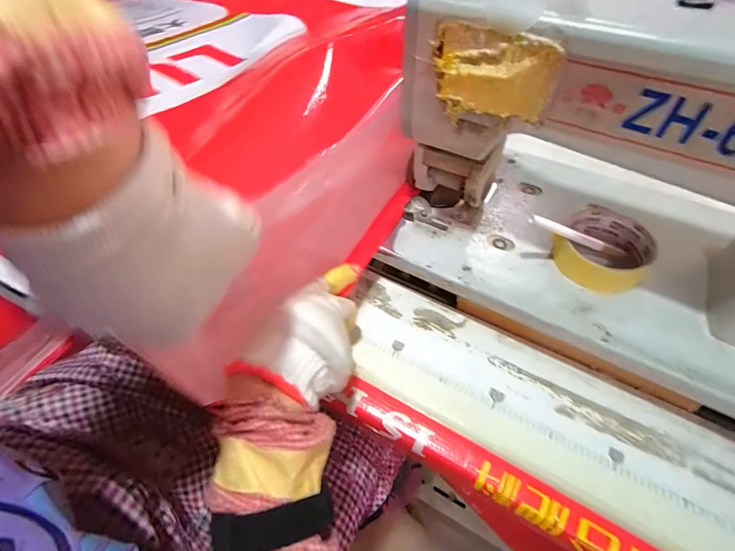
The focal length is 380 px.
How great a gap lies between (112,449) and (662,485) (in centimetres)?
51.4

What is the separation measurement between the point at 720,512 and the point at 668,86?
0.311 metres

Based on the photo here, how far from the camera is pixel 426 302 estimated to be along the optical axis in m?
0.406

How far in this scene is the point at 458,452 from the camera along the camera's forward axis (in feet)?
1.021

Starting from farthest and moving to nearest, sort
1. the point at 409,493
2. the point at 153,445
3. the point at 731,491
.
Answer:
the point at 409,493 > the point at 153,445 > the point at 731,491

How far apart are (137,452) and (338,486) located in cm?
22.4

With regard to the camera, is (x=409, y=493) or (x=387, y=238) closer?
(x=387, y=238)

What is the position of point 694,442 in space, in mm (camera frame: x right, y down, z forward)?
(274, 140, 316)

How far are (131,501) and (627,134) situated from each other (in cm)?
44.9

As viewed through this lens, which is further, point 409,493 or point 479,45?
point 409,493

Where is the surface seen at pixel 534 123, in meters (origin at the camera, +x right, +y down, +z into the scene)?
(0.125, -0.114, 0.284)

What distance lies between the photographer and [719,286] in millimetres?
334

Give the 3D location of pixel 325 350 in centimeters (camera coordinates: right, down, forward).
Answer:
(-3.2, 5.6, 28.3)

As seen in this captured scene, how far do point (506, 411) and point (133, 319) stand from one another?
300 mm

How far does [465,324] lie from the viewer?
15.32 inches

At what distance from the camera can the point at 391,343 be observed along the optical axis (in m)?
0.378

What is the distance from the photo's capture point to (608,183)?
1.417ft

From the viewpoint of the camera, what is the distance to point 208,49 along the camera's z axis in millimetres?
428

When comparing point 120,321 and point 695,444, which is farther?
point 695,444

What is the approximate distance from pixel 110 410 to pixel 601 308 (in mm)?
505

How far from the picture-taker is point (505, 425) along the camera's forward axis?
0.326 metres

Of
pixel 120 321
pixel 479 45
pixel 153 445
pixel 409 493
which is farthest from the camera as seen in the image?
pixel 409 493

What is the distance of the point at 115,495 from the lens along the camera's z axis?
28.7 cm
